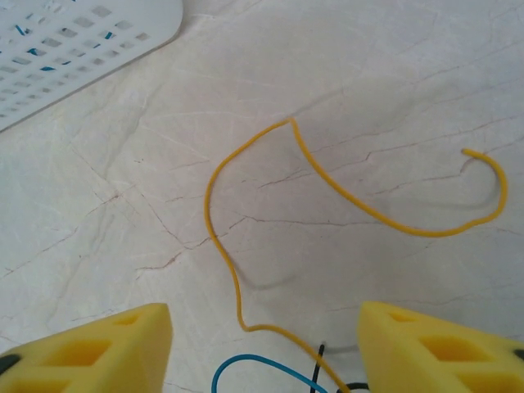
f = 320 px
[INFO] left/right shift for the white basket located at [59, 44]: left: 10 centimeters
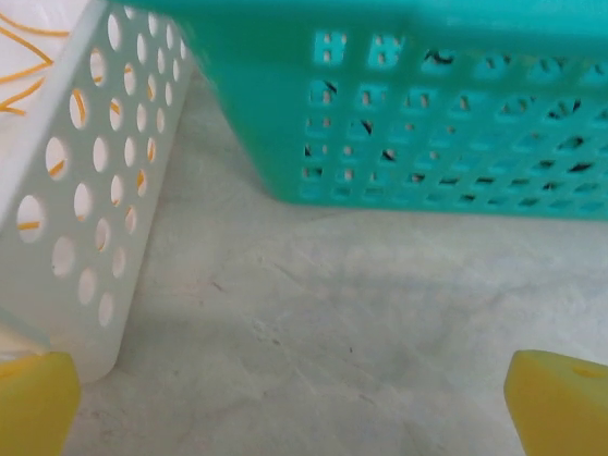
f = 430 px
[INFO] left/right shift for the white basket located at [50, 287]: left: 5 centimeters
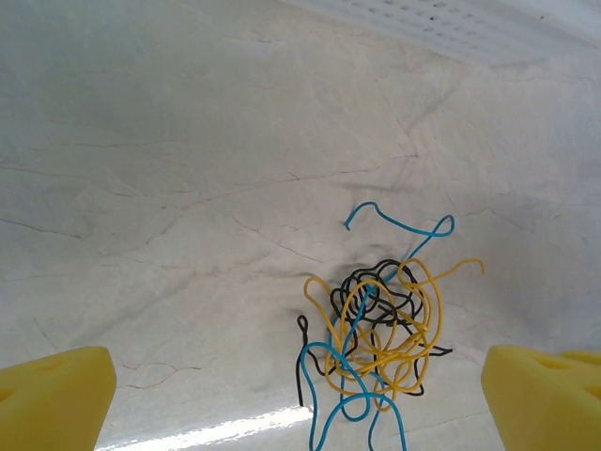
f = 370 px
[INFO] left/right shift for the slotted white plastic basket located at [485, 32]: right: 11 centimeters
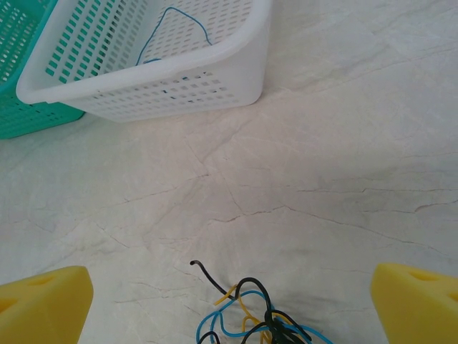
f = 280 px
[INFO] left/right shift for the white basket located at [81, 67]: left: 17 centimeters
